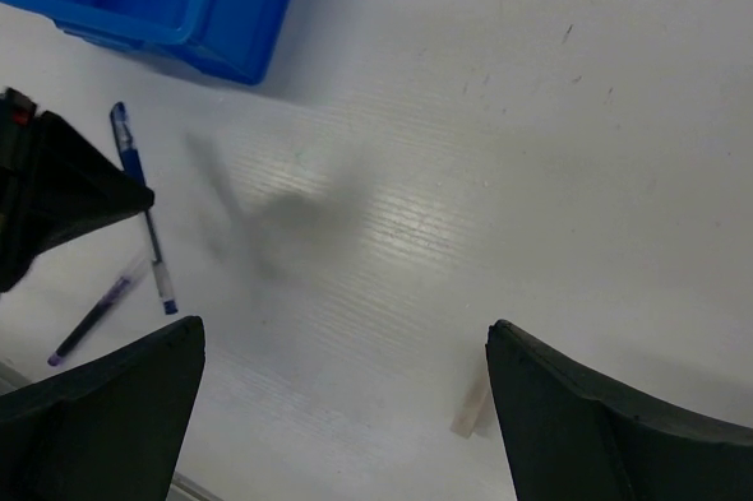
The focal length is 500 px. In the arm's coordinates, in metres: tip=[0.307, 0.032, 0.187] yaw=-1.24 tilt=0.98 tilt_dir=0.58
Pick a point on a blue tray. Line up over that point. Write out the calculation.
Blue tray: pixel (206, 14)
Spot straight below the gripper: (451, 312)
Error right in the picture ≈ -0.127 m
Error up in the picture ≈ 0.174 m
Picture right, in the arm's axes = (cos(yaw), sin(yaw)) = (cos(-1.24), sin(-1.24)) = (0.325, -0.946)
Picture up, in the arm's axes = (-sin(yaw), cos(yaw)) = (0.946, 0.325)
Move = error right * picture right + error up * picture up = -0.127 * (0.325, -0.946) + 0.174 * (0.946, 0.325) = (0.123, 0.177) m
New position = tip + move = (0.307, 0.032) + (0.123, 0.177) = (0.430, 0.209) m
Distance to move = sqrt(0.123^2 + 0.177^2) = 0.216 m
Lined up before the move (within 0.02 m)? 0.216 >= 0.02, so no
